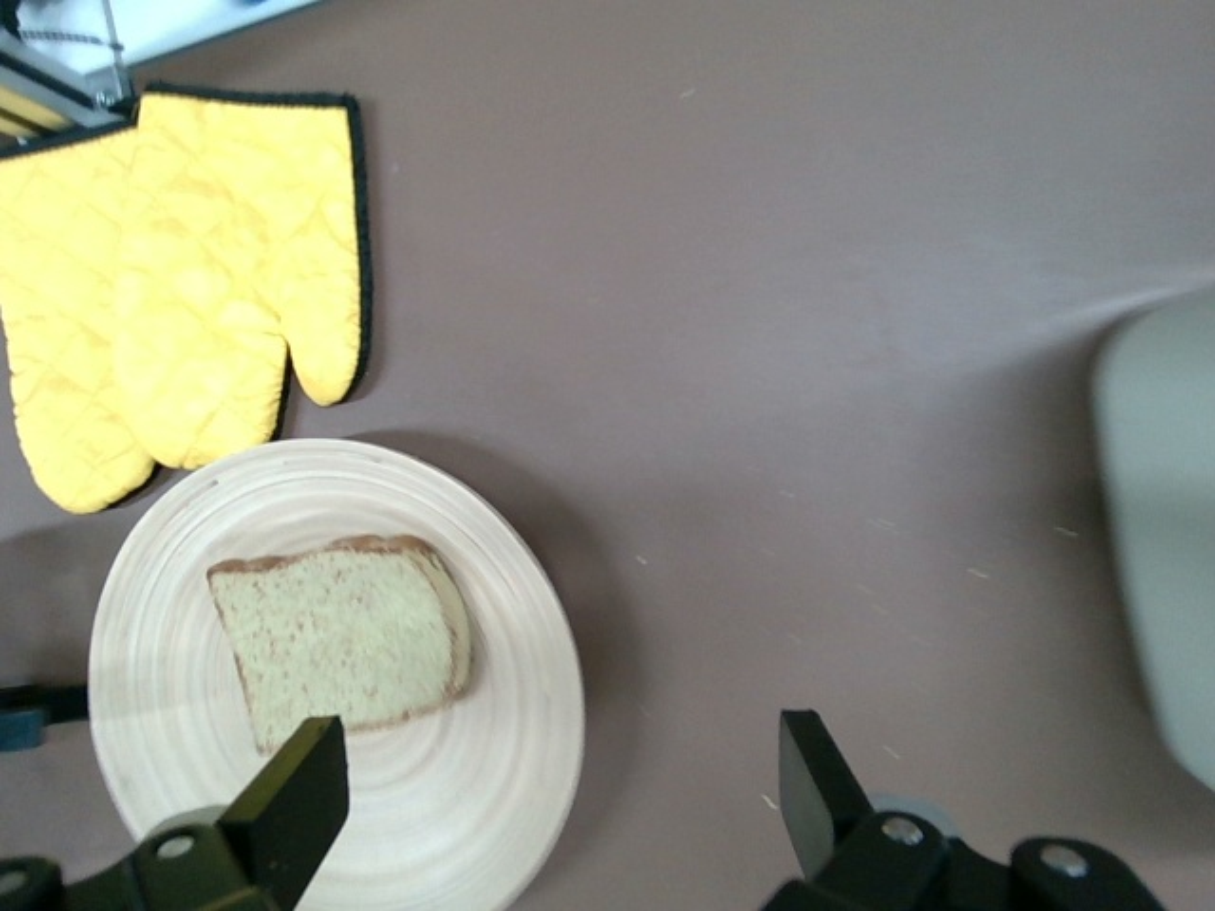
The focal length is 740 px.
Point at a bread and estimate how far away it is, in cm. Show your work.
Pixel: (335, 636)
Endpoints: (236, 660), (465, 605)
Apparent size = √((465 - 236)² + (660 - 605)²) = 236 px
True size ≈ 13.9 cm
Distance = focal length × true size / apparent size = 740 × 13.9 / 236 = 43.6 cm
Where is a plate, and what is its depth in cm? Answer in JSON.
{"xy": [505, 758], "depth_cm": 41.7}
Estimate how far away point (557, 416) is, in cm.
42.5
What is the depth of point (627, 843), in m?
0.432
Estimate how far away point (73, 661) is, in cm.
48.8
